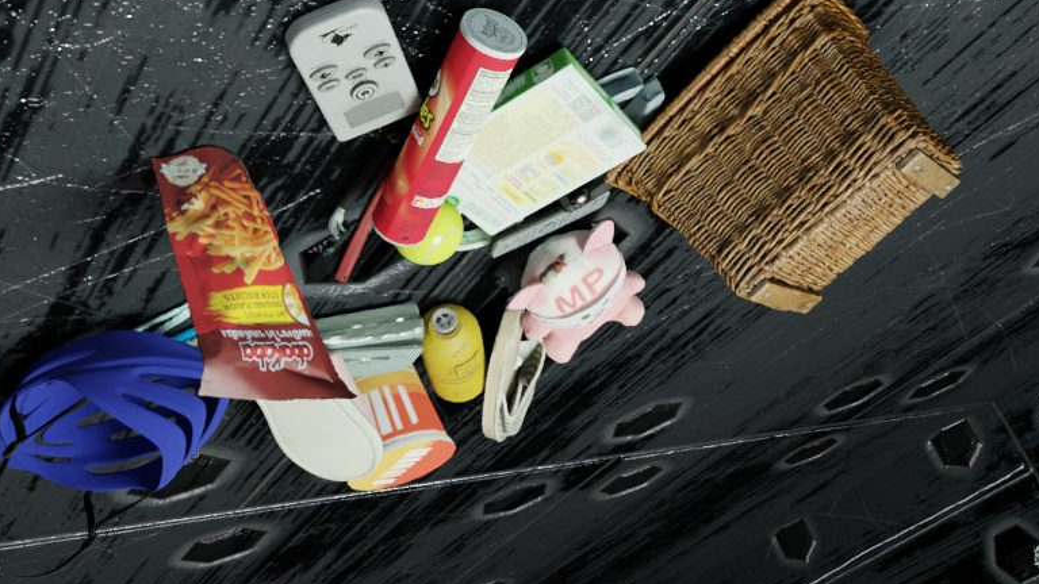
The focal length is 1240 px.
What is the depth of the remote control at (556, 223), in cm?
122.7
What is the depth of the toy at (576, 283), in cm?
133.9
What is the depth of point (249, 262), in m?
0.908
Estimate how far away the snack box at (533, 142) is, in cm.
106.2
